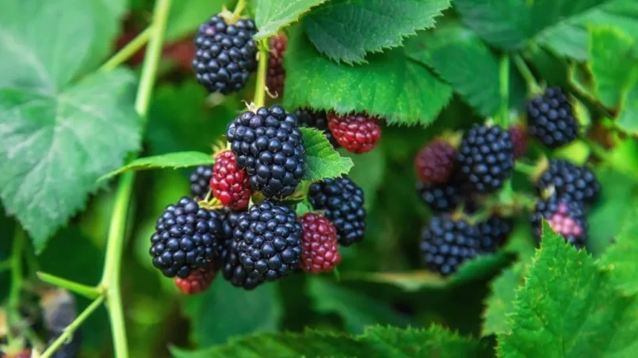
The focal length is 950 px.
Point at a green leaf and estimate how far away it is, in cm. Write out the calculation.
Position in the image: (371, 90)
Opposite edges: (287, 71), (450, 98)
Span in the image = √((450 - 287)² + (98 - 71)²) = 165 px
Real span ≈ 4.9 cm
Distance = focal length × real span / span in the image = 950 × 4.9 / 165 = 28.2 cm
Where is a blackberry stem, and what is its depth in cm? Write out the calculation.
Position in the image: (127, 50)
Opposite edges: (100, 70), (152, 29)
Span in the image = √((152 - 100)² + (70 - 29)²) = 66 px
Real span ≈ 2.5 cm
Distance = focal length × real span / span in the image = 950 × 2.5 / 66 = 36.0 cm
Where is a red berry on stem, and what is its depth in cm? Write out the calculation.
Position in the image: (319, 245)
Opposite edges: (315, 214), (322, 272)
Span in the image = √((322 - 315)² + (272 - 214)²) = 58 px
Real span ≈ 1.6 cm
Distance = focal length × real span / span in the image = 950 × 1.6 / 58 = 26.2 cm
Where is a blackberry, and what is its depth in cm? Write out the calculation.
Position in the image: (269, 150)
Opposite edges: (252, 112), (288, 195)
Span in the image = √((288 - 252)² + (195 - 112)²) = 90 px
Real span ≈ 2.4 cm
Distance = focal length × real span / span in the image = 950 × 2.4 / 90 = 25.3 cm
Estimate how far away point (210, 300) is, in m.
0.380
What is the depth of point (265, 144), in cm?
25.3
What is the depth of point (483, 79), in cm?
31.8
